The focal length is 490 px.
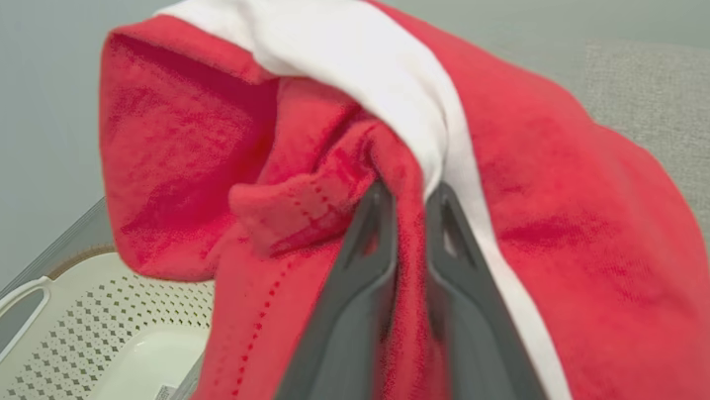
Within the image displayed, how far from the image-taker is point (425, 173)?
98mm

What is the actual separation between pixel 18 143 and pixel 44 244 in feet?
0.48

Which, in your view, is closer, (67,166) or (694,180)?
(694,180)

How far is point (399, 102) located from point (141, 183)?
0.258ft

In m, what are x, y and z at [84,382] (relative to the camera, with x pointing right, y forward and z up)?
(-0.317, 0.599, -0.215)

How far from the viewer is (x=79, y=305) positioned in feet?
1.96

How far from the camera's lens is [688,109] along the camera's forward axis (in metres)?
0.26

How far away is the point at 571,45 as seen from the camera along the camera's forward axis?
0.34 metres

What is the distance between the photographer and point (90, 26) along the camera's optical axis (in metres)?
0.66

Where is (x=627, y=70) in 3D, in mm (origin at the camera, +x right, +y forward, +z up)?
(181, 301, 86)

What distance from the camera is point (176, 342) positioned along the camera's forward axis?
2.080 feet

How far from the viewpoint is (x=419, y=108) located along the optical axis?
10.3 cm

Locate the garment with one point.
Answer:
(554,228)

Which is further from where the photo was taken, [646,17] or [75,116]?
[75,116]

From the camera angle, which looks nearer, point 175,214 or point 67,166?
point 175,214

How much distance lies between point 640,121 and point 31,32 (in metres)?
0.67

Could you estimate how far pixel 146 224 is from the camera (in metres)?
0.14

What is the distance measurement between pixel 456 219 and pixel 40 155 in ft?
2.31
